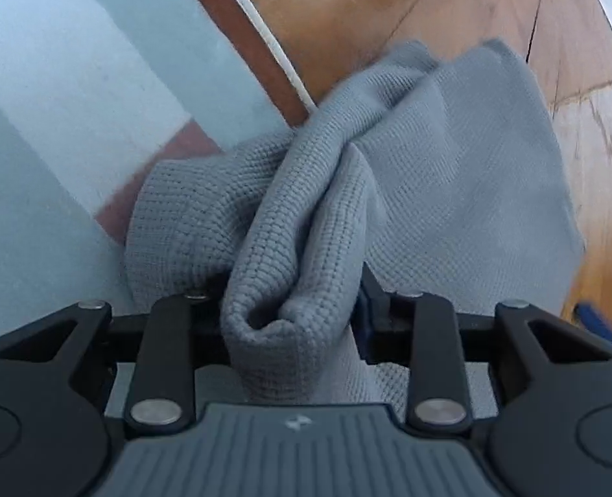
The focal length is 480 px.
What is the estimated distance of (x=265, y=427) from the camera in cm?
6.7

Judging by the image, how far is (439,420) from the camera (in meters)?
0.067

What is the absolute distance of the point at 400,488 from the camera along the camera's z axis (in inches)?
2.14

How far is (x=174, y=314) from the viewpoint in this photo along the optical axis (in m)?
0.100

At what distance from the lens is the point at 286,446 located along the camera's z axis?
2.47 inches

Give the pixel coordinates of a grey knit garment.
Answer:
[452, 174]

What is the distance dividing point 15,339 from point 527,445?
0.090m

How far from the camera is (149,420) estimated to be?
0.065 metres

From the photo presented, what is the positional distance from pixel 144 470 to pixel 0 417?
2.5cm

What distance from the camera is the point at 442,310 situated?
10.1 centimetres

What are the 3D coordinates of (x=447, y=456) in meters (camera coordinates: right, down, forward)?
(0.019, 0.029, 0.060)

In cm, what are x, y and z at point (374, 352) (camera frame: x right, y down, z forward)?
(1.5, 2.4, 10.7)

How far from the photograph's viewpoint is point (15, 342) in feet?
0.262

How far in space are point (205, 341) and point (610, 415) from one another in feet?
0.265

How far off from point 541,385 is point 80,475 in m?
0.069
